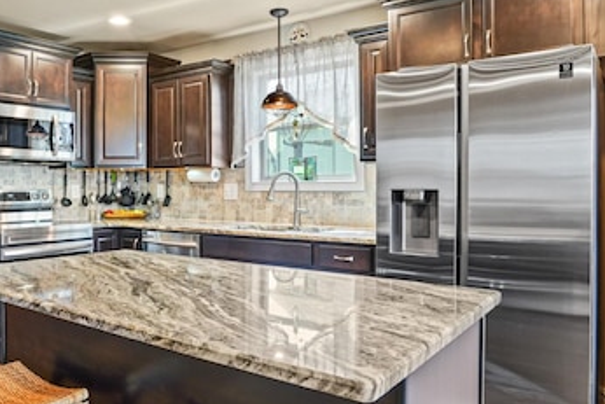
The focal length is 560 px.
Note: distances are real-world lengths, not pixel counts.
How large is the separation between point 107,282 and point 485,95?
195cm

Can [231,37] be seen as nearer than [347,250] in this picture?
No

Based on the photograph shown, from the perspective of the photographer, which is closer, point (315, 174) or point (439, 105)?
point (439, 105)

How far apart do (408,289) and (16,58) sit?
3456mm

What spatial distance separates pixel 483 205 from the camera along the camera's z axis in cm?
277

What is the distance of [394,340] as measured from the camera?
3.82ft

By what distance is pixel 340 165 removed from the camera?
424cm

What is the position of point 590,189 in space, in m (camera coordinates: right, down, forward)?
(1.18, -0.05, 2.56)

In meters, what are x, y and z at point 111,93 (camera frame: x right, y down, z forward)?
(-1.64, -0.93, 4.55)

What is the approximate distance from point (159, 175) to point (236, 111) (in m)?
1.09

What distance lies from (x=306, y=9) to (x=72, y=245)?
2.45 m

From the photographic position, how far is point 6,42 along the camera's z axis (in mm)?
3755

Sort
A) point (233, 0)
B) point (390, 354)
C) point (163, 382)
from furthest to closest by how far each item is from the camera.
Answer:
1. point (233, 0)
2. point (163, 382)
3. point (390, 354)

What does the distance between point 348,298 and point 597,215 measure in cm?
153

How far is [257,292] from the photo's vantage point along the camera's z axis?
1.63 meters

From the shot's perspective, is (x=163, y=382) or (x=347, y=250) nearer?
(x=163, y=382)

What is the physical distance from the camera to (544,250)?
2.65m

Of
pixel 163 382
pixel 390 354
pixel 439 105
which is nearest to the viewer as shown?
pixel 390 354

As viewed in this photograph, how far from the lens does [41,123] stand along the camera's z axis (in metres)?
4.00

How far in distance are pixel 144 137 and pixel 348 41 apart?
1857 millimetres

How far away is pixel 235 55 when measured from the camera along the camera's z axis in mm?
4665

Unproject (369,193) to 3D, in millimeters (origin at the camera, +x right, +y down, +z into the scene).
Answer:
(453, -64, 4071)

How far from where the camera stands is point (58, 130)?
4.14 metres
